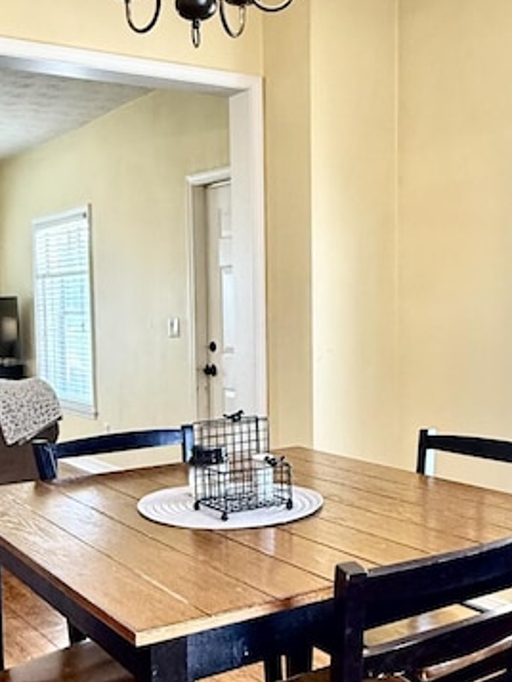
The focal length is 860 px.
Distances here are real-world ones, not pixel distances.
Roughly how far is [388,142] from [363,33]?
47 cm

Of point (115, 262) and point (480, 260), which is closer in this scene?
point (480, 260)

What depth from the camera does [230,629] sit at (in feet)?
4.26

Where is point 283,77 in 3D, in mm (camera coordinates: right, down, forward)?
(115, -1133, 3808)

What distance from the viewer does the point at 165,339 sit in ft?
19.2

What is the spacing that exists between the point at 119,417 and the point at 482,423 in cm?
346

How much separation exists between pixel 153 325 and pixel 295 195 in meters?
2.44

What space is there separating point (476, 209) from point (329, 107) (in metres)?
0.75

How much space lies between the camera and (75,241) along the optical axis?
7.01 metres

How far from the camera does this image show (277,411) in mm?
3891

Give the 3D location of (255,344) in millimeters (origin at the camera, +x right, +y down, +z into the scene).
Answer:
(-8, 24, 3956)

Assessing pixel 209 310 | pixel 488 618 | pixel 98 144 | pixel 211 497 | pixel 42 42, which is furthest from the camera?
pixel 98 144

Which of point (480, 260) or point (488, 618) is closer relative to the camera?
point (488, 618)

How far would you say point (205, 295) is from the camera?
217 inches

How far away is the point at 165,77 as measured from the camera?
370cm

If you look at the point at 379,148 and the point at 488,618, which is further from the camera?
the point at 379,148

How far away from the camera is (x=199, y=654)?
1.28m

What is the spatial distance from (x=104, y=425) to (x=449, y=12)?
4074 mm

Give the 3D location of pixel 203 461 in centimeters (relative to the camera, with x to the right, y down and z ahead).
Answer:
(-12, 28, 196)

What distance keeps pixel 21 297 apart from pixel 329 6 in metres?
5.14

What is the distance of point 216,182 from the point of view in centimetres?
532

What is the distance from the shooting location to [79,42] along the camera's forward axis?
136 inches

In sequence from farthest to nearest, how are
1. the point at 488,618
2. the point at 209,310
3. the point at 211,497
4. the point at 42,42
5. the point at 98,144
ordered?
1. the point at 98,144
2. the point at 209,310
3. the point at 42,42
4. the point at 211,497
5. the point at 488,618
